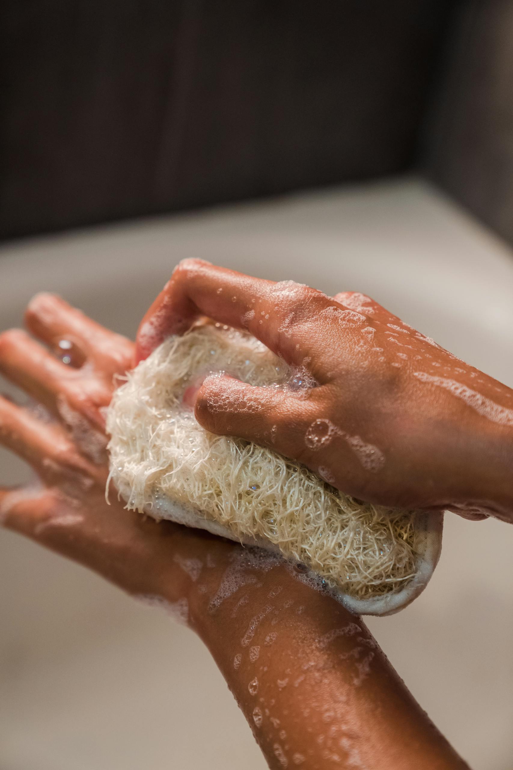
how long is the natural fiber loofah at pixel (257, 477) actually, not in the image
Report lengths in inches. No need to be exact. Tell me briefly.
Somewhere around 5 in.

depth of the natural fiber loofah at pixel (257, 477)
Report lengths in inches. No need to be exact. Tell me briefly.
It's roughly 14 in from the lens.

